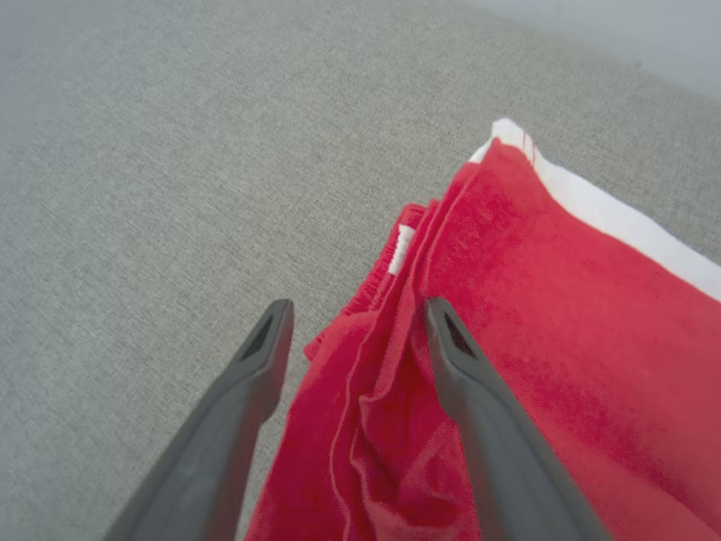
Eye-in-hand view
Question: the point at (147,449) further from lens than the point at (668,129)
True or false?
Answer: false

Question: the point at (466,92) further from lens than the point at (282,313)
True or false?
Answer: true

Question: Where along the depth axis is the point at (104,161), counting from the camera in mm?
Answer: 224

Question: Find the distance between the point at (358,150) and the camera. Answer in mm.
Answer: 205

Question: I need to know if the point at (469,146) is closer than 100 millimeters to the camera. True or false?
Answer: false

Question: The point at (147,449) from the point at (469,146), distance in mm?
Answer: 219

